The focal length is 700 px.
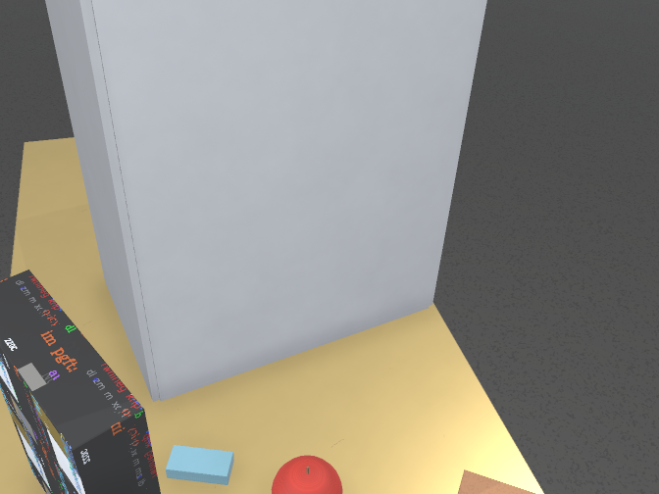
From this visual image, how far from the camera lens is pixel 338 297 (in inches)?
35.19

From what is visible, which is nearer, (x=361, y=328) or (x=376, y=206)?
(x=376, y=206)

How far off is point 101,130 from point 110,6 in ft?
0.388

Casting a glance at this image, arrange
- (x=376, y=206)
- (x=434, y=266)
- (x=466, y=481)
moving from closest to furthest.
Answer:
(x=466, y=481)
(x=376, y=206)
(x=434, y=266)

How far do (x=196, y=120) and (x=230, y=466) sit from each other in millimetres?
381

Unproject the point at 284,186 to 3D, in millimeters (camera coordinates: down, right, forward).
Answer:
(-65, -48, 747)

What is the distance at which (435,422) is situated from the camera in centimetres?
84.2

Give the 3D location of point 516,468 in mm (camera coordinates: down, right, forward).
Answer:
(252, 213, 797)

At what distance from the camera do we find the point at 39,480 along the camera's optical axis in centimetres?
74.4

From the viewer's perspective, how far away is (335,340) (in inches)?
37.10

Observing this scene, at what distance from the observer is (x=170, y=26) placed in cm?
58.8

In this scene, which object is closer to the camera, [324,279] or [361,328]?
[324,279]

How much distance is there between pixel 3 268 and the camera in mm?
2228

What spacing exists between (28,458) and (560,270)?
1937mm

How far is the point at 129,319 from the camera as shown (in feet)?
2.751

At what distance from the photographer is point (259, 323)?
853 millimetres

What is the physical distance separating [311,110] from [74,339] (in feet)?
1.041
